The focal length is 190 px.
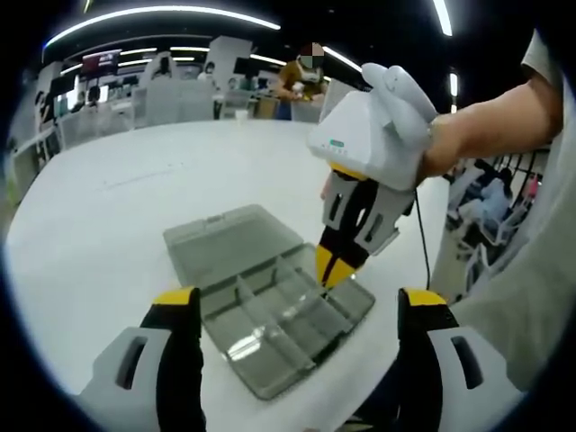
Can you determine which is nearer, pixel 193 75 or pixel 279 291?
pixel 279 291

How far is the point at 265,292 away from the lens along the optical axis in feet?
0.724

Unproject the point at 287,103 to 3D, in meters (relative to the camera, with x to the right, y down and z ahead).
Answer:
(-0.074, -0.851, 1.387)

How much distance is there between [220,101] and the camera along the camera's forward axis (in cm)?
239.3

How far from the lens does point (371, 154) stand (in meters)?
0.089

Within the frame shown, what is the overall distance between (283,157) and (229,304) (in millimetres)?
515

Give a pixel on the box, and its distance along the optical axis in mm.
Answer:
[261,315], 162 mm

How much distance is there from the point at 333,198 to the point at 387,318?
0.627 feet

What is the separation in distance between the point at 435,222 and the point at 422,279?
0.313m

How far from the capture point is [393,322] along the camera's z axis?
0.209 meters

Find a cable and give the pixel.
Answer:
[425,248]

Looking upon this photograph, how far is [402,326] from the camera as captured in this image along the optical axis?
0.071 metres

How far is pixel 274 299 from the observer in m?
0.216

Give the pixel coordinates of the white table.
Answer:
[117, 207]

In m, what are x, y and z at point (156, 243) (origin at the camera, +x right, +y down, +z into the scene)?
(-0.213, 0.052, 0.229)

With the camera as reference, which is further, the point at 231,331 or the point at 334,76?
the point at 334,76

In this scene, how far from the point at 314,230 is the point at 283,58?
5181 mm

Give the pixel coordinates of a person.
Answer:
(301,81)

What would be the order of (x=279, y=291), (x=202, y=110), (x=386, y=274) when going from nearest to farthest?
(x=279, y=291) < (x=386, y=274) < (x=202, y=110)

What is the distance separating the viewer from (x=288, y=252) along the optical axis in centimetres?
22.8

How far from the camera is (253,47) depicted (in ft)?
11.206

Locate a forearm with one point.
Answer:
(495, 117)
